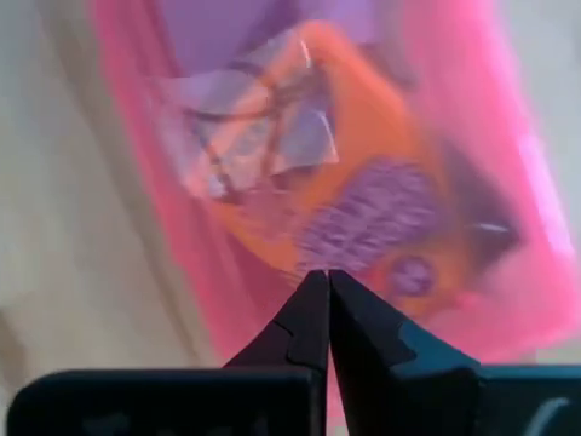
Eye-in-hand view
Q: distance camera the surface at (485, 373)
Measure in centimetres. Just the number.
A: 3.6
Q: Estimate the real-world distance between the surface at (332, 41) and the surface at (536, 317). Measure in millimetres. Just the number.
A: 155
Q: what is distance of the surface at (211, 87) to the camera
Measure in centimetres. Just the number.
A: 17.4
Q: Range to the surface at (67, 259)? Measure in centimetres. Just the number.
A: 17.5
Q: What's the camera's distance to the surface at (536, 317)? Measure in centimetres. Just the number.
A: 17.6
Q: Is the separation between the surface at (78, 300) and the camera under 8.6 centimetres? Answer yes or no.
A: no
